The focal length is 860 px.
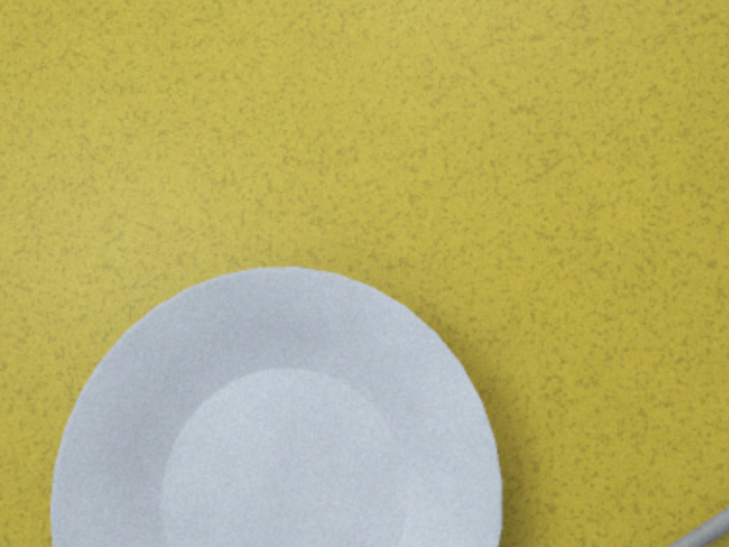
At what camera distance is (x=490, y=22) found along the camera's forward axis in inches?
17.35

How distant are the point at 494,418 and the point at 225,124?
0.210 meters

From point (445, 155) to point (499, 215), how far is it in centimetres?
4.2

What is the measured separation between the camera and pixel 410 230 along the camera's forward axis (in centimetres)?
42.6

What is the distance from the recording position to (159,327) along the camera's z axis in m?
0.423

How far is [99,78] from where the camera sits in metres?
0.489

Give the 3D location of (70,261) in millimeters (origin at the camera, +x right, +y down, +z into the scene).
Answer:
(-156, -6, 468)

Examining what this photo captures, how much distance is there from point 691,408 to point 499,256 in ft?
0.373

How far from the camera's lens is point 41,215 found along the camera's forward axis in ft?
1.571

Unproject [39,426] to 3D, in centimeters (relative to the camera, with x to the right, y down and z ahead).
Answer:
(-16.8, 7.9, 45.2)

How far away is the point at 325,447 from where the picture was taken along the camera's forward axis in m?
0.408

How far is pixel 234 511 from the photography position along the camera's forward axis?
41.2 cm

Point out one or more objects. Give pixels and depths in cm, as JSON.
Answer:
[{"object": "plate", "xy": [277, 507], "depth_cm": 40.8}]

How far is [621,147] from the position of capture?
0.410m
